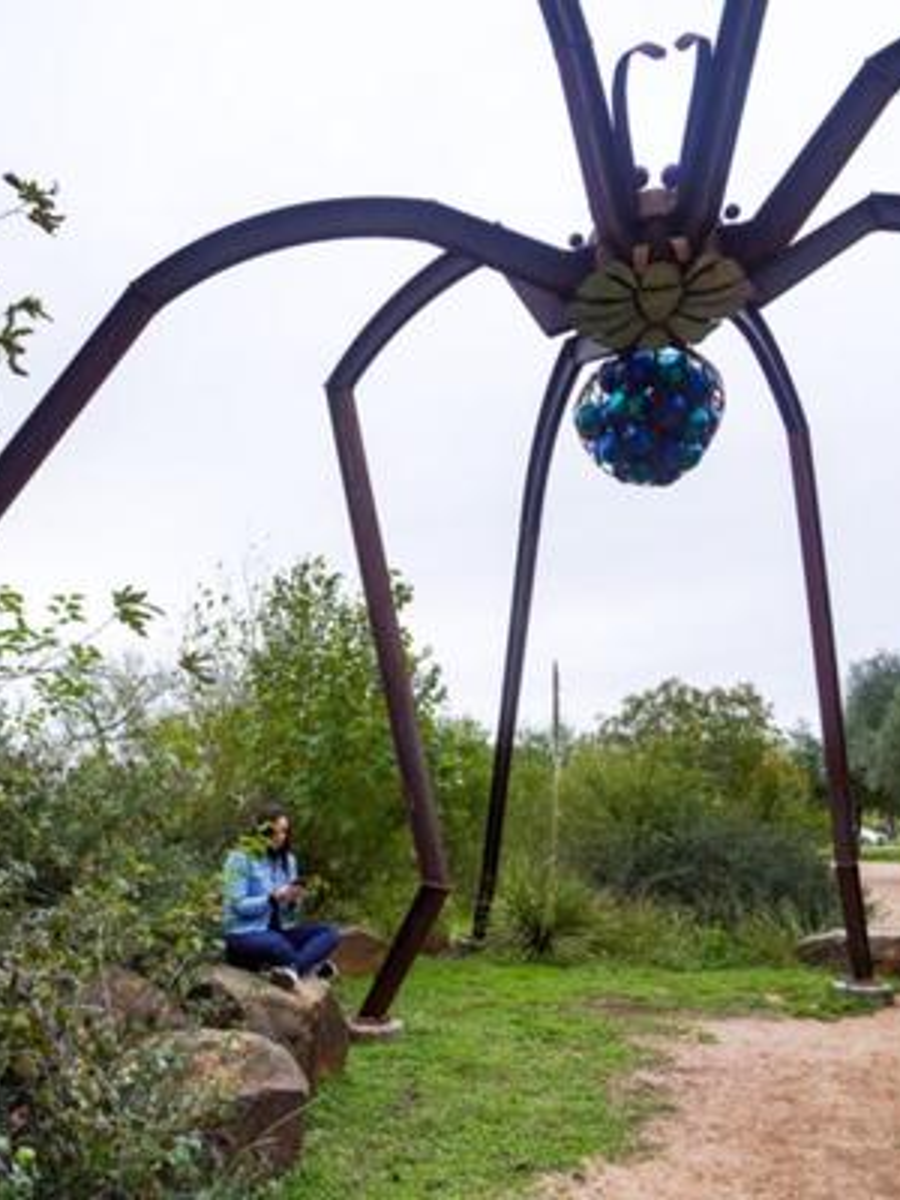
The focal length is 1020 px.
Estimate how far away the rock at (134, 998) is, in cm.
340.8
